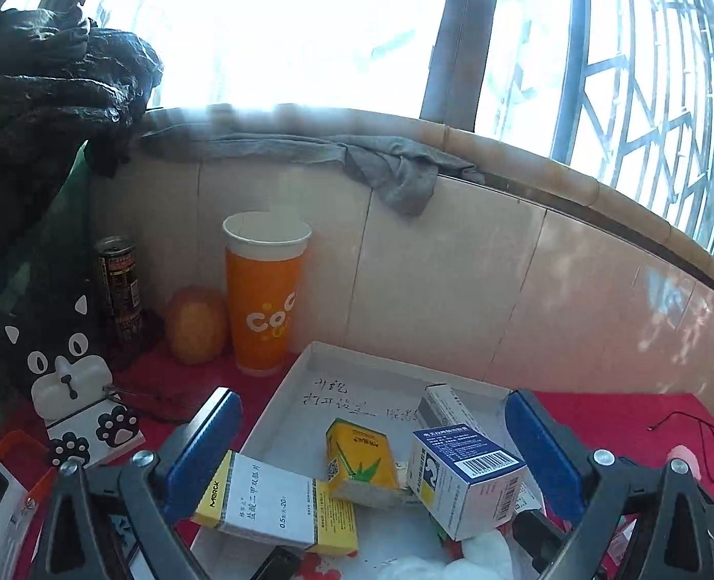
[request] distance camera pixel (443,280)
I need it in millimetres.
[reply] About 346 millimeters
[request] Not the pixel distance, the real one: how far is pixel (408,415) from pixel (240,540), in millimetres?
[reply] About 222 millimeters
[request] Length of the straight line joining pixel (443,280) and pixel (443,520), in millimetres?
[reply] About 250 millimeters
[request] Please identify which of pixel (343,520) and pixel (443,520) is nearest the camera.
[reply] Pixel (443,520)
[request] Q: distance between pixel (343,520) and pixel (630,210), in millimetres?
[reply] About 515 millimeters
